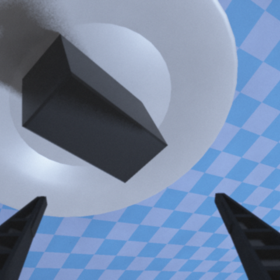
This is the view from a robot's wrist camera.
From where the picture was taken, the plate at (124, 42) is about 0.18 metres away.
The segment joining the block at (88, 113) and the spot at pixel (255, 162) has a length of 0.22 metres.
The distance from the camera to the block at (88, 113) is 0.14 metres.
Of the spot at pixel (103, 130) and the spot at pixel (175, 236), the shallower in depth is the spot at pixel (103, 130).
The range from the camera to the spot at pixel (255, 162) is 0.31 metres.
